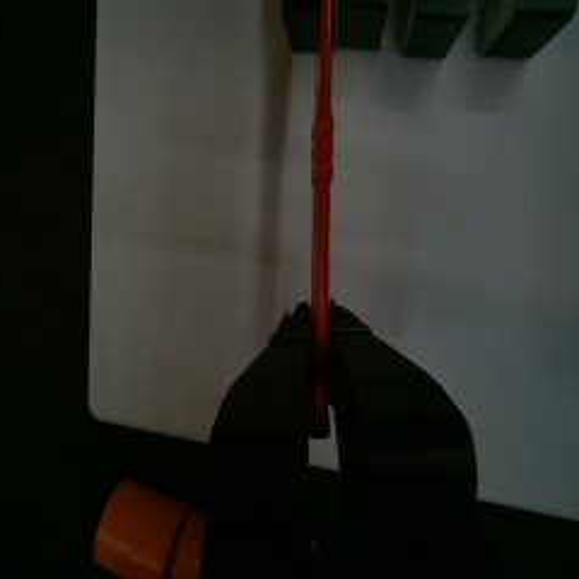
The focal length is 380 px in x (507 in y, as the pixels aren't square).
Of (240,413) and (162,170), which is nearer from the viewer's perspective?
(240,413)

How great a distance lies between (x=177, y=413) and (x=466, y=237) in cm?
16.0

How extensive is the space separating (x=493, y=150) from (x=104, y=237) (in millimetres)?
193

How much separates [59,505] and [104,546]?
0.056 metres

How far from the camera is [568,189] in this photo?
166 millimetres

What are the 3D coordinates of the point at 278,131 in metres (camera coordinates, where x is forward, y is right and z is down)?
(0.180, -0.005, -0.056)

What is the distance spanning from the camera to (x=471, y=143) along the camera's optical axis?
0.555 ft

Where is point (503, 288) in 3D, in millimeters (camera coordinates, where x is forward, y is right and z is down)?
(173, 100, 0)

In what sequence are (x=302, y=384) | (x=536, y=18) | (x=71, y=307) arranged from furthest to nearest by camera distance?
(x=71, y=307), (x=536, y=18), (x=302, y=384)

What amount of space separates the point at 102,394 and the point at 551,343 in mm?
229

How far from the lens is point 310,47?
0.165 m

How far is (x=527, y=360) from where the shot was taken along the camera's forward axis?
175 millimetres

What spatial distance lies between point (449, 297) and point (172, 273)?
0.450 feet

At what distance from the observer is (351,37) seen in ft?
0.510

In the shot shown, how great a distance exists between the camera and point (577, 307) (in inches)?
6.71

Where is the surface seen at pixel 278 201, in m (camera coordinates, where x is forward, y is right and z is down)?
(0.183, -0.005, -0.032)

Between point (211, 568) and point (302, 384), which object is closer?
point (211, 568)

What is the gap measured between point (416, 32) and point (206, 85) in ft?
0.318

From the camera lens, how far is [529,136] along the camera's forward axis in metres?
0.166

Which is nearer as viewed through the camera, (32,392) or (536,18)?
(536,18)

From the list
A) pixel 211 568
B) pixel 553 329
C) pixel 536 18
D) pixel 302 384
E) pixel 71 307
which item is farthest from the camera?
pixel 71 307

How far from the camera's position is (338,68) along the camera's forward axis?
0.567 feet

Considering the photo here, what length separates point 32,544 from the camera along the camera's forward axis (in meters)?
0.224
